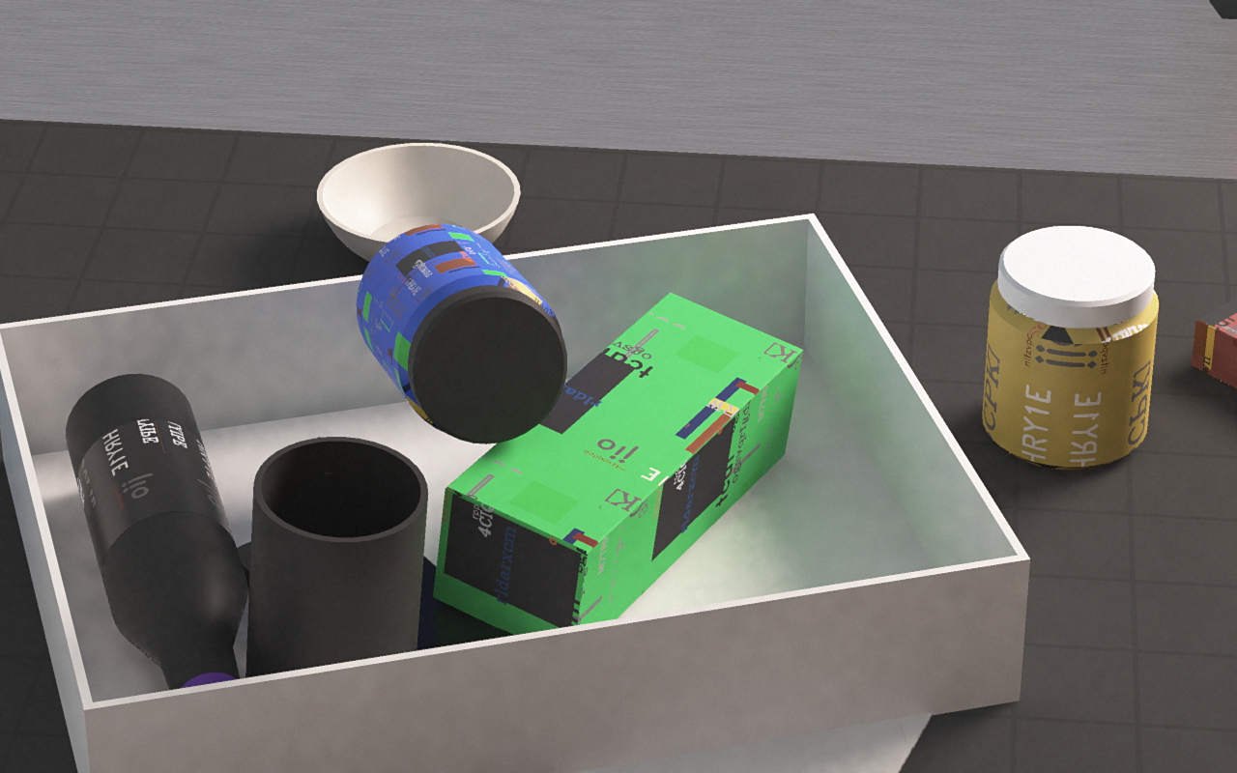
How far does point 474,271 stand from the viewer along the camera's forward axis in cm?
164.3

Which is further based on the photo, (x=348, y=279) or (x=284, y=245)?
(x=284, y=245)

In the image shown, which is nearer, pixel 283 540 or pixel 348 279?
pixel 283 540

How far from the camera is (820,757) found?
62.32 inches

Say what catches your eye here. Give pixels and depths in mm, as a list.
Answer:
- box (618,472): 1642 mm
- bowl (416,193): 1963 mm

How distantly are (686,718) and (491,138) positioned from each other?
2.157 metres

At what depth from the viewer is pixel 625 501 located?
1.626 meters

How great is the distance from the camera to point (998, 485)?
175.7 cm

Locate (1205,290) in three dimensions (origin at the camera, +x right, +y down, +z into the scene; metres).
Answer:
(0.299, -0.049, 1.906)

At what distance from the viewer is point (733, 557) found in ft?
5.587

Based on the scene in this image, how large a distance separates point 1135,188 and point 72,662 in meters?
0.722

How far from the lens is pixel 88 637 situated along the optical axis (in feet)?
5.415

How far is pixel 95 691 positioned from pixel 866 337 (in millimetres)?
398

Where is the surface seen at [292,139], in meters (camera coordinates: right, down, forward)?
(-0.177, -0.134, 2.037)

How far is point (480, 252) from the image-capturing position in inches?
66.11

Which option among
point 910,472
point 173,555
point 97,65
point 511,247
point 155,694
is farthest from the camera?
point 97,65

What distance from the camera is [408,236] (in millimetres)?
1715

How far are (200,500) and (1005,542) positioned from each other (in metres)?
0.352
